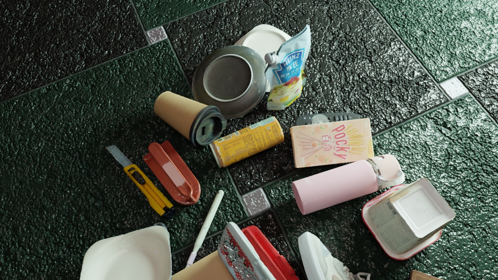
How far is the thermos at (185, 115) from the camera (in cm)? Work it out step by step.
Opposite edges: (163, 92), (219, 137)
Physical size across the view ≈ 15.1 cm
Size in the image = sqrt((219 - 163)^2 + (137 - 92)^2) = 72 px
Focal length ≈ 360 px
Distance = focal length * physical size / size in the image = 360 * 15.1 / 72 = 75.5 cm
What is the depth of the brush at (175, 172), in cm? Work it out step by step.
Opposite edges: (150, 143), (195, 203)
Physical size across the view ≈ 14.8 cm
Size in the image = sqrt((195 - 150)^2 + (203 - 143)^2) = 75 px
Distance = focal length * physical size / size in the image = 360 * 14.8 / 75 = 71.0 cm
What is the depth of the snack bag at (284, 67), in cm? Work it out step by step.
Opposite edges: (308, 24), (268, 110)
Physical size across the view ≈ 18.7 cm
Size in the image = sqrt((308 - 268)^2 + (110 - 24)^2) = 95 px
Distance = focal length * physical size / size in the image = 360 * 18.7 / 95 = 70.9 cm
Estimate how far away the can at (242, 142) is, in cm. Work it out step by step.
Opposite edges: (214, 156), (281, 127)
Physical size across the view ≈ 14.9 cm
Size in the image = sqrt((281 - 214)^2 + (156 - 127)^2) = 73 px
Distance = focal length * physical size / size in the image = 360 * 14.9 / 73 = 73.5 cm
